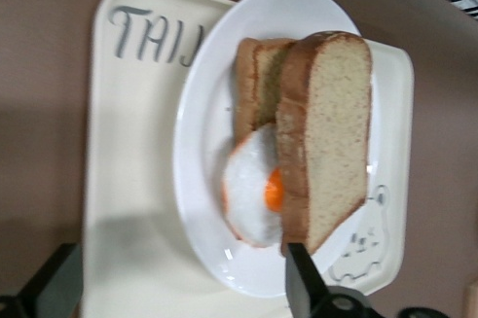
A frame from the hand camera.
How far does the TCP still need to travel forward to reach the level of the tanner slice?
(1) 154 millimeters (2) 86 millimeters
(2) 86 millimeters
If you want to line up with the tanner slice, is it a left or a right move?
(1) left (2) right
(2) right
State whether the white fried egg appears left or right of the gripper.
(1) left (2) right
(2) right
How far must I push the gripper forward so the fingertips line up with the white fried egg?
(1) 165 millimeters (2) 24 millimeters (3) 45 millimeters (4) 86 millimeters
(4) 86 millimeters
